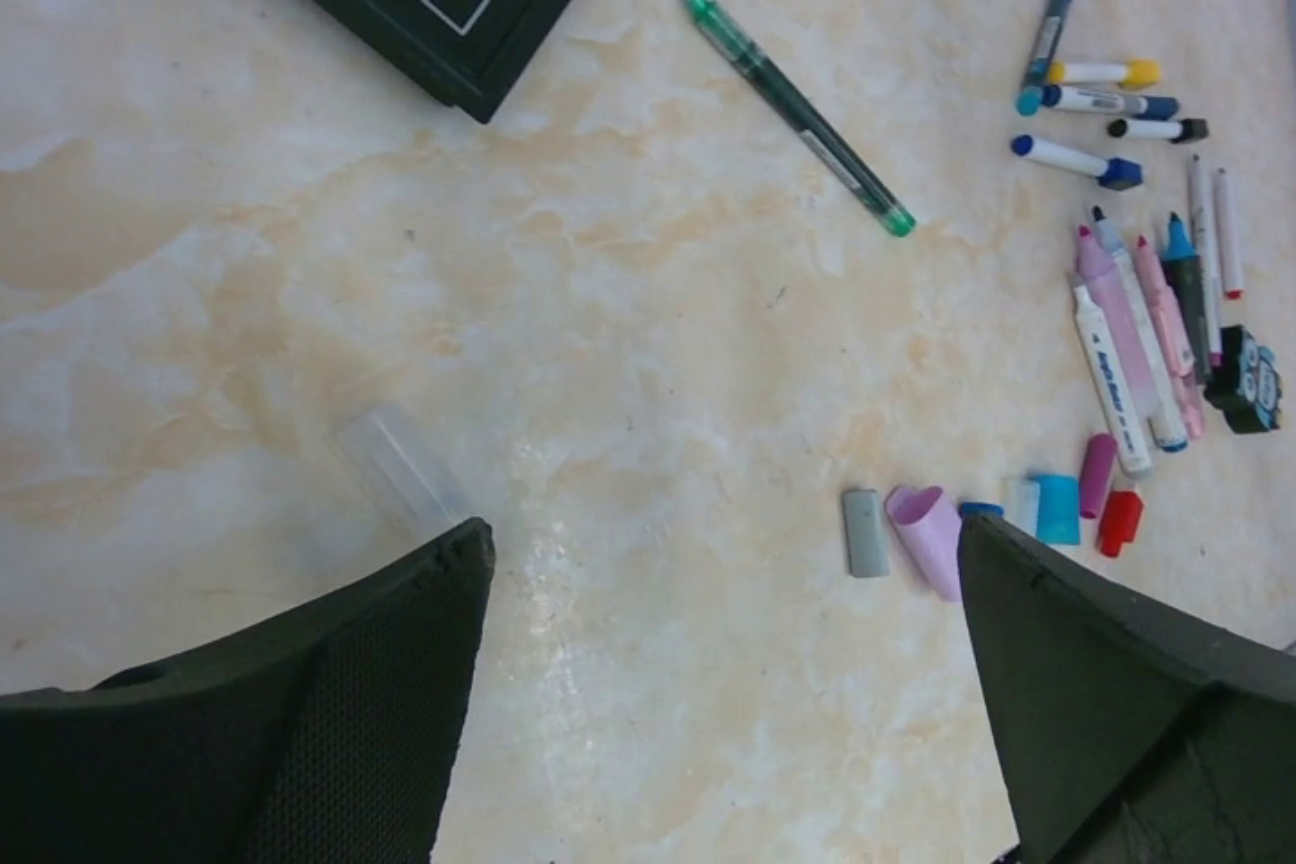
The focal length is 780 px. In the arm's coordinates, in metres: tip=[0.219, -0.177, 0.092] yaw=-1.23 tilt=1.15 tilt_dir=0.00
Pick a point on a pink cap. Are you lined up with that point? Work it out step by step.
Pink cap: at (927, 537)
Spot straight below the gripper: (556, 541)
Offset right in the picture ≈ 0.136 m
Offset up in the picture ≈ 0.004 m
Picture right, in the arm's axes = (cos(yaw), sin(yaw)) = (cos(-1.23), sin(-1.23)) = (0.334, -0.942)
Picture up, in the arm's axes = (-sin(yaw), cos(yaw)) = (0.942, 0.334)
Move = offset right × picture right + offset up × picture up = 0.136 × (0.334, -0.942) + 0.004 × (0.942, 0.334) = (0.049, -0.127) m
New position = tip + move = (0.219, -0.177) + (0.049, -0.127) = (0.268, -0.304) m
Distance to move = √(0.049² + (-0.127)²) = 0.136 m
Lined up (within 0.02 m)? 0.136 ≥ 0.02, so no
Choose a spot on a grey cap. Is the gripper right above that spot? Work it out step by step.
Grey cap: at (866, 533)
Spot straight below the gripper: (556, 541)
Offset right in the picture ≈ 0.113 m
Offset up in the picture ≈ 0.004 m
Picture right, in the arm's axes = (cos(yaw), sin(yaw)) = (cos(-1.23), sin(-1.23)) = (0.334, -0.942)
Picture up, in the arm's axes = (-sin(yaw), cos(yaw)) = (0.942, 0.334)
Move = offset right × picture right + offset up × picture up = 0.113 × (0.334, -0.942) + 0.004 × (0.942, 0.334) = (0.042, -0.105) m
New position = tip + move = (0.219, -0.177) + (0.042, -0.105) = (0.261, -0.282) m
Distance to move = √(0.042² + (-0.105)²) = 0.113 m
Lined up (within 0.02 m)? 0.113 ≥ 0.02, so no
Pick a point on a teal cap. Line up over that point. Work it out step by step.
Teal cap: at (1053, 508)
Spot straight below the gripper: (556, 541)
Offset right in the picture ≈ 0.226 m
Offset up in the picture ≈ 0.018 m
Picture right, in the arm's axes = (cos(yaw), sin(yaw)) = (cos(-1.23), sin(-1.23)) = (0.334, -0.942)
Picture up, in the arm's axes = (-sin(yaw), cos(yaw)) = (0.942, 0.334)
Move = offset right × picture right + offset up × picture up = 0.226 × (0.334, -0.942) + 0.018 × (0.942, 0.334) = (0.092, -0.207) m
New position = tip + move = (0.219, -0.177) + (0.092, -0.207) = (0.311, -0.384) m
Distance to move = √(0.092² + (-0.207)²) = 0.227 m
Already lined up (within 0.02 m)? 0.227 ≥ 0.02, so no
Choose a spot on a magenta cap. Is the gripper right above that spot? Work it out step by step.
Magenta cap: at (1097, 474)
Spot straight below the gripper: (556, 541)
Offset right in the picture ≈ 0.270 m
Offset up in the picture ≈ 0.036 m
Picture right, in the arm's axes = (cos(yaw), sin(yaw)) = (cos(-1.23), sin(-1.23)) = (0.334, -0.942)
Picture up, in the arm's axes = (-sin(yaw), cos(yaw)) = (0.942, 0.334)
Move = offset right × picture right + offset up × picture up = 0.270 × (0.334, -0.942) + 0.036 × (0.942, 0.334) = (0.124, -0.242) m
New position = tip + move = (0.219, -0.177) + (0.124, -0.242) = (0.343, -0.419) m
Distance to move = √(0.124² + (-0.242)²) = 0.272 m
Lined up (within 0.02 m)? 0.272 ≥ 0.02, so no
